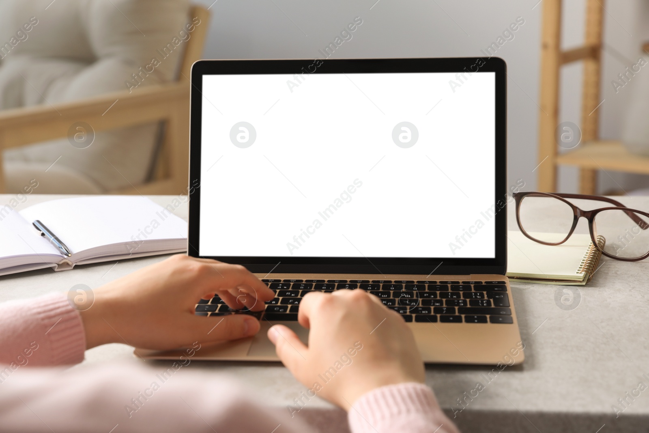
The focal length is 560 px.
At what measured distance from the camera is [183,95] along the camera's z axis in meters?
1.95

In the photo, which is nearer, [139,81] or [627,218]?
[627,218]

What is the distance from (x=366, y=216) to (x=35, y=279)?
1.37ft

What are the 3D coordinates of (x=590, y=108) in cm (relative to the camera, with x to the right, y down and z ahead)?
(95, -39, 200)

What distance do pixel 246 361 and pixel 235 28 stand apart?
2005 millimetres

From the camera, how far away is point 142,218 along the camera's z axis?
870 mm

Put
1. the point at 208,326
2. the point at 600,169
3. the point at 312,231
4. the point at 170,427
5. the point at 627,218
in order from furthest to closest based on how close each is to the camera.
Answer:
the point at 600,169, the point at 627,218, the point at 312,231, the point at 208,326, the point at 170,427

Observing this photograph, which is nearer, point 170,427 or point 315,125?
point 170,427

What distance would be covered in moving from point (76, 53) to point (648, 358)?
2.10m

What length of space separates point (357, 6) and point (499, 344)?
192 centimetres

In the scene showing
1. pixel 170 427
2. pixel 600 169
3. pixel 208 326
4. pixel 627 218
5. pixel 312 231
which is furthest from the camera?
pixel 600 169

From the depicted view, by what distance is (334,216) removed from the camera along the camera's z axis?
65 cm

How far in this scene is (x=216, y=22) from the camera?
2273mm

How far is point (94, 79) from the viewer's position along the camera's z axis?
1920mm

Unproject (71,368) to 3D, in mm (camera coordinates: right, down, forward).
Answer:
(-220, 132, 485)

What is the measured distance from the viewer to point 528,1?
6.73ft

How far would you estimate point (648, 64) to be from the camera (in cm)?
157

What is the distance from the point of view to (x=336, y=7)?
218 cm

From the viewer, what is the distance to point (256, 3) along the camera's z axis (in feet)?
7.27

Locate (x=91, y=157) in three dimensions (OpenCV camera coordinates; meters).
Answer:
(-0.80, -0.20, 1.92)

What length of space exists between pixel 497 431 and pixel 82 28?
6.79 feet

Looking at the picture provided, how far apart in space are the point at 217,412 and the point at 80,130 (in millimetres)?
1549

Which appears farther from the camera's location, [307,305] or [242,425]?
[307,305]
